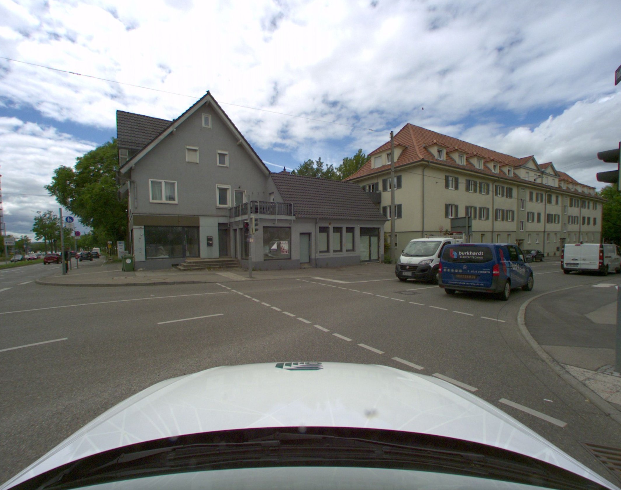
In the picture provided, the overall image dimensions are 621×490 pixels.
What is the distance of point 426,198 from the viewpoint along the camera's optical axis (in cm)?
2736

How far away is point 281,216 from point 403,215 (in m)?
14.9

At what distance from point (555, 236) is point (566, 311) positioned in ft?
164

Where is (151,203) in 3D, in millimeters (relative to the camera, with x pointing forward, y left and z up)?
(17835, 10314, 2660)

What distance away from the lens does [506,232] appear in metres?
36.9

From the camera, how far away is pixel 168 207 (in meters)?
18.4

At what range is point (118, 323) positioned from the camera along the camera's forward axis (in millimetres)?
5703

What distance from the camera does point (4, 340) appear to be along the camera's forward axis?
177 inches

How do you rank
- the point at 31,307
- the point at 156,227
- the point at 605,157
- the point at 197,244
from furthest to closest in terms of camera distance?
1. the point at 197,244
2. the point at 156,227
3. the point at 31,307
4. the point at 605,157

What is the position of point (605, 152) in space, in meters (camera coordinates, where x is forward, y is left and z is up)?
(3.83, -3.68, 1.14)

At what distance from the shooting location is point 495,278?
8.88 meters

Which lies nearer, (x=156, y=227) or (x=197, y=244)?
(x=156, y=227)

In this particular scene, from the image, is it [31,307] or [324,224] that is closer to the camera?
[31,307]

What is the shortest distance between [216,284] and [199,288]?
140 cm

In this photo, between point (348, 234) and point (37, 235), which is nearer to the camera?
point (348, 234)

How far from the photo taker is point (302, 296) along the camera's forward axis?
9441mm

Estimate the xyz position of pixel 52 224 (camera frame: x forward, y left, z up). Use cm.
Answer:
(6163, 5912, 461)

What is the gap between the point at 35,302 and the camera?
7.93m

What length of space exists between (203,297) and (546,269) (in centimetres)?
2513

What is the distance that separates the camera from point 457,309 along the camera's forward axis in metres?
7.97

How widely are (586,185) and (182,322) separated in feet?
246

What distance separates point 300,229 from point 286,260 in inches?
94.4

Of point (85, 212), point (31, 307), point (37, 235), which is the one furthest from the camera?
point (37, 235)
